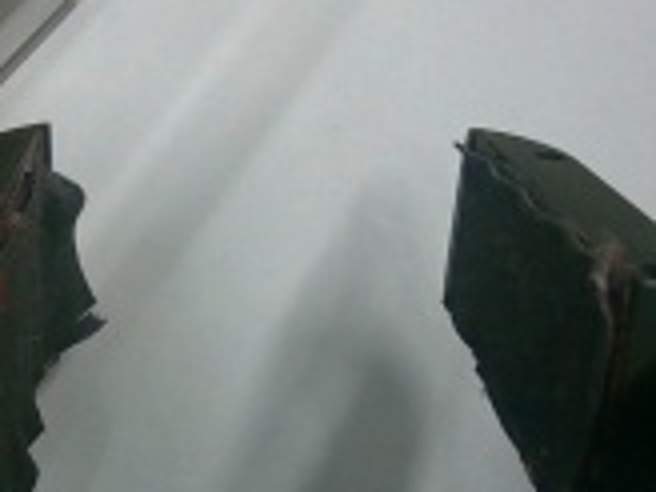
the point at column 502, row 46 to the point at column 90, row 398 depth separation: 0.047 m
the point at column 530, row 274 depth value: 0.079 m
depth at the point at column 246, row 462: 0.112 m
